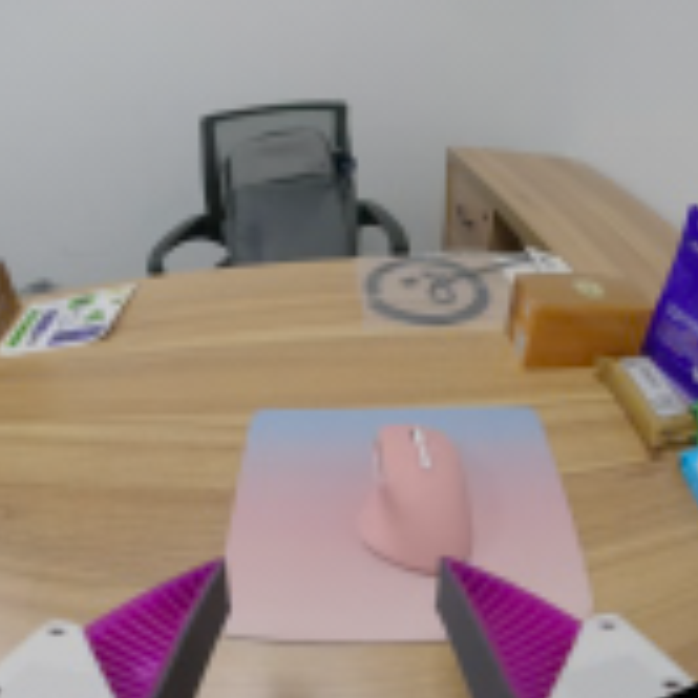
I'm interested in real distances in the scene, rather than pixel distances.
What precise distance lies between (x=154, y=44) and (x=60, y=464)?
156.1 centimetres

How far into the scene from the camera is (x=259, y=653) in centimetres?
23.7

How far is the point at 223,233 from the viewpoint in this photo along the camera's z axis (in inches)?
48.41

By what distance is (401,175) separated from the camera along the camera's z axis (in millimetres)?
1644

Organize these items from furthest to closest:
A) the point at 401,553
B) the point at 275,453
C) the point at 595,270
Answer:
the point at 595,270 → the point at 275,453 → the point at 401,553

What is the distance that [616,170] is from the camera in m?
1.14

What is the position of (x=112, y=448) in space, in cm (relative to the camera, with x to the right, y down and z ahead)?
(-21.6, 8.9, 37.5)

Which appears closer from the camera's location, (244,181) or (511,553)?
(511,553)

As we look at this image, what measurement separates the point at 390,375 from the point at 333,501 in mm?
158

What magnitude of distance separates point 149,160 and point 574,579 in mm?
1786

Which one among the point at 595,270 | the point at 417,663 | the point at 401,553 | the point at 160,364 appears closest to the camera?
the point at 417,663

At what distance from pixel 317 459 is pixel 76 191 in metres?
1.76

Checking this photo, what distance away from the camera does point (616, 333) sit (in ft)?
1.40

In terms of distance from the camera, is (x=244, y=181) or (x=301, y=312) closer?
(x=301, y=312)

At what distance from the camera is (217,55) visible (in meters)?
1.32

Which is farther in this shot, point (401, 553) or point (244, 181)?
point (244, 181)

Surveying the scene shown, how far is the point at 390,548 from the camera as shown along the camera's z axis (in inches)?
11.34

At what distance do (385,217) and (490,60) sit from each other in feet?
2.92

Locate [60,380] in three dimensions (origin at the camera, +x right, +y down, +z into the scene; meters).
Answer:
(-0.334, 0.031, 0.458)

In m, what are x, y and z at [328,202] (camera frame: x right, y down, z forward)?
(-0.049, -0.372, 1.118)

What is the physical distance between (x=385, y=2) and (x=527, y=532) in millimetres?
1639

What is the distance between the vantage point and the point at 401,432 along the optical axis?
1.093 ft

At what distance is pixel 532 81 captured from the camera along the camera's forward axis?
141.0cm
